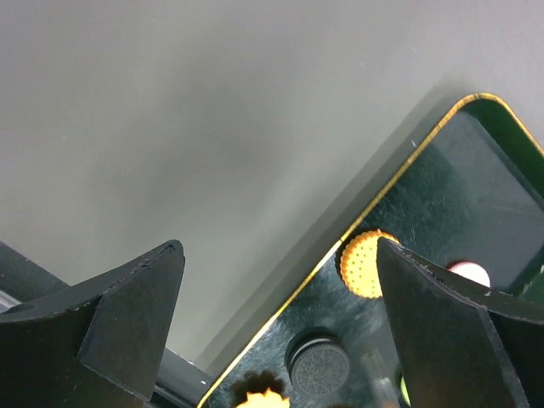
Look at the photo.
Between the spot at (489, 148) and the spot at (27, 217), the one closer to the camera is the spot at (27, 217).
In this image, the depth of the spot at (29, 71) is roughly 19.0 centimeters.
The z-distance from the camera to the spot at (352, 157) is 23.5 centimeters.
